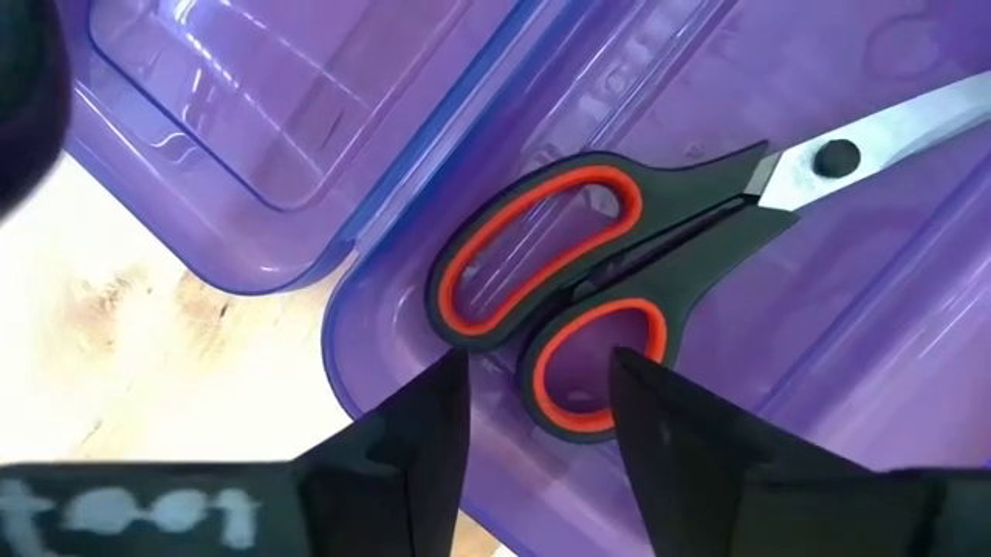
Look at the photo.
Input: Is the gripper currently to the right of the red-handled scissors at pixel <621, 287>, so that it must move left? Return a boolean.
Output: false
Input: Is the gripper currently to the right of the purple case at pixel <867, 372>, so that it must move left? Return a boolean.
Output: false
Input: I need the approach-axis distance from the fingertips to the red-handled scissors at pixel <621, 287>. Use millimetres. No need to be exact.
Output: 20
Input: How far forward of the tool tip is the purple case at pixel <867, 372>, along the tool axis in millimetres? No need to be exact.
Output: 22
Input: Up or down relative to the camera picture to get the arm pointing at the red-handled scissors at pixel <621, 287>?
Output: up
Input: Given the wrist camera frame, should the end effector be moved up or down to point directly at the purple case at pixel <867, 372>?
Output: down
